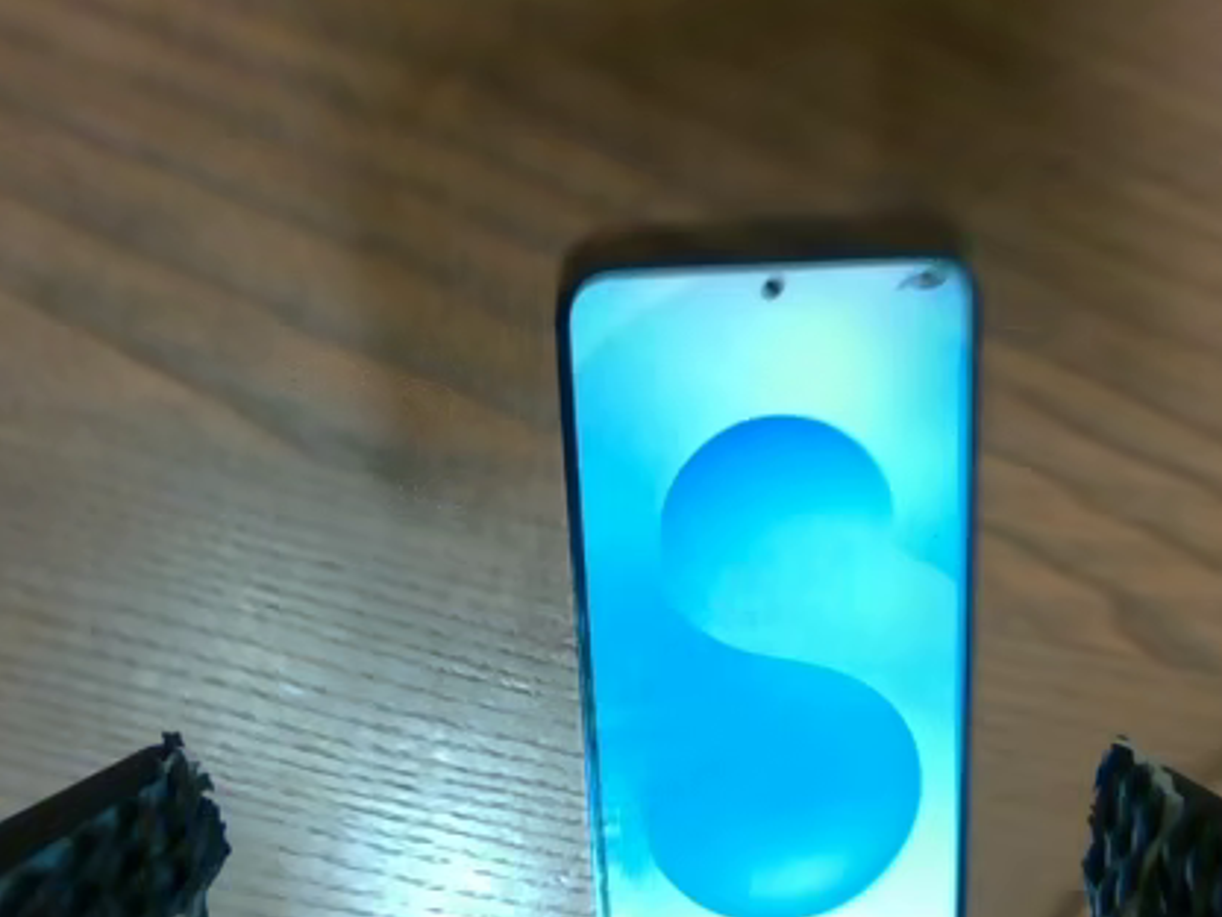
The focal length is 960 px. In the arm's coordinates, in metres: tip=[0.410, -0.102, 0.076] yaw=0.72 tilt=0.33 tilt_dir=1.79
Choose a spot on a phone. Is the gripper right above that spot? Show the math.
Phone: at (762, 342)
Spot straight below the gripper: (586, 596)
Offset right in the image: about 0.031 m
Offset up in the image: about 0.045 m
Image right, in the arm's axes = (cos(yaw), sin(yaw)) = (cos(0.72), sin(0.72)) = (0.752, 0.659)
Image up, in the arm's axes = (-sin(yaw), cos(yaw)) = (-0.659, 0.752)
Move = offset right * image right + offset up * image up = 0.031 * (0.752, 0.659) + 0.045 * (-0.659, 0.752) = (-0.006, 0.054) m
Target = tip + move = (0.410, -0.102) + (-0.006, 0.054) = (0.404, -0.048) m
Distance to move = sqrt((-0.006)^2 + 0.054^2) = 0.054 m
Lined up (within 0.02 m)? 0.054 >= 0.02, so no
